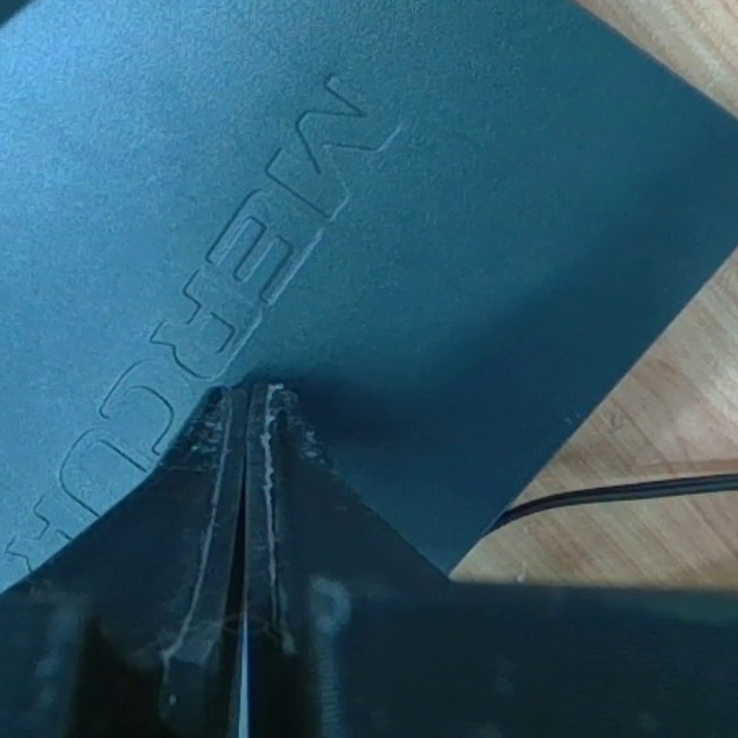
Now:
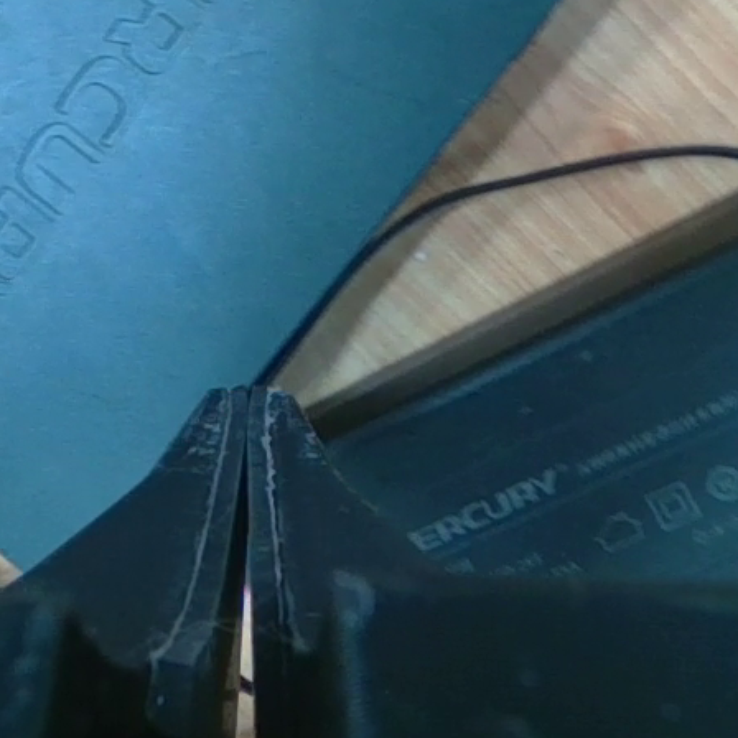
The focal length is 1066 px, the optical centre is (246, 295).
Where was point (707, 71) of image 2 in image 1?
out of view
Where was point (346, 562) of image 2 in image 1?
on the gripper
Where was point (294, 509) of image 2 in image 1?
on the gripper
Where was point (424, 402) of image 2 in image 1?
out of view
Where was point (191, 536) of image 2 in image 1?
on the gripper
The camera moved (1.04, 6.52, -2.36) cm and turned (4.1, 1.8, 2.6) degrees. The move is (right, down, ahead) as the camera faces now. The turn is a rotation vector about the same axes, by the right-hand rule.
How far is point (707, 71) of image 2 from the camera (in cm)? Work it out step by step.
In image 1: out of view, so can't triangulate
Depth by eye ≈ 18.4 cm
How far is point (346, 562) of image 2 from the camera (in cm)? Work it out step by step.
In image 1: it moves with the camera, so can't triangulate
Depth by eye ≈ 8.8 cm
